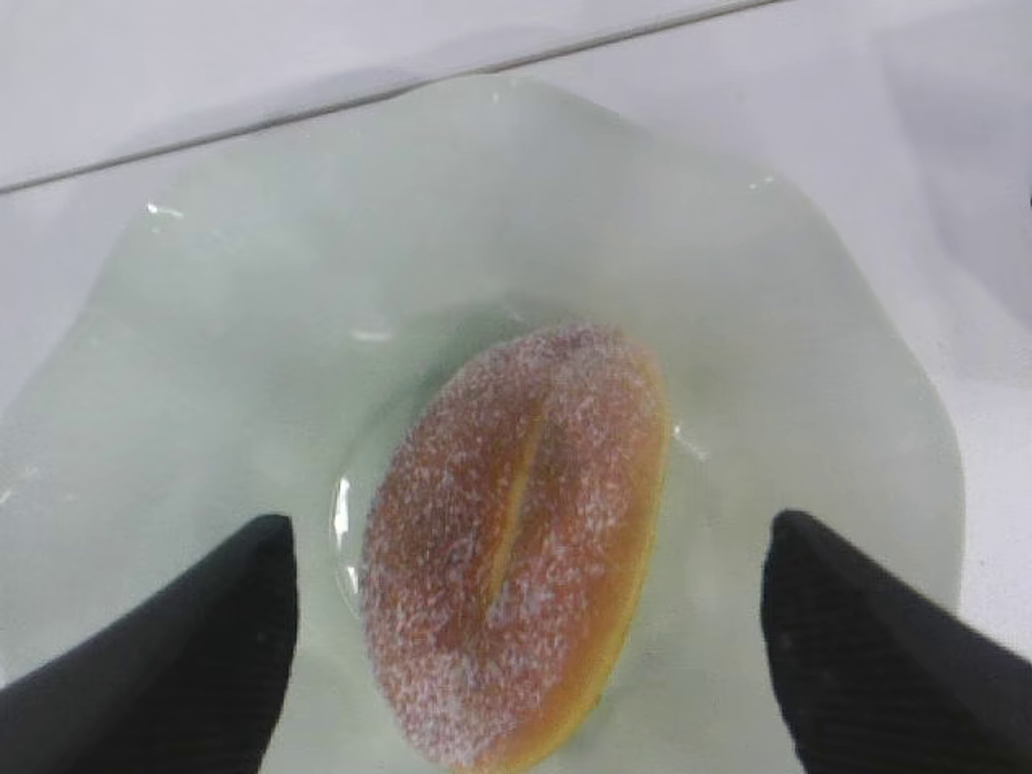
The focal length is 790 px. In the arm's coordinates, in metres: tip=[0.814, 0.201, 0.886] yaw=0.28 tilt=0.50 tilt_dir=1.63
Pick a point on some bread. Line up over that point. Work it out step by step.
Bread: pixel (516, 531)
Going straight down, the gripper lands at: (505, 542)
Error right in the picture: about 0.002 m
Error up in the picture: about 0.002 m
Picture right, in the arm's axes = (cos(yaw), sin(yaw)) = (cos(0.28), sin(0.28)) = (0.961, 0.276)
Picture up, in the arm's axes = (-sin(yaw), cos(yaw)) = (-0.276, 0.961)
Move = error right * picture right + error up * picture up = 0.002 * (0.961, 0.276) + 0.002 * (-0.276, 0.961) = (0.001, 0.002) m
Goal = tip + move = (0.814, 0.201) + (0.001, 0.002) = (0.815, 0.203) m
Length of the move = sqrt(0.001^2 + 0.002^2) = 0.002 m
Lined up to begin with (within 0.02 m)? 0.002 < 0.02, so yes
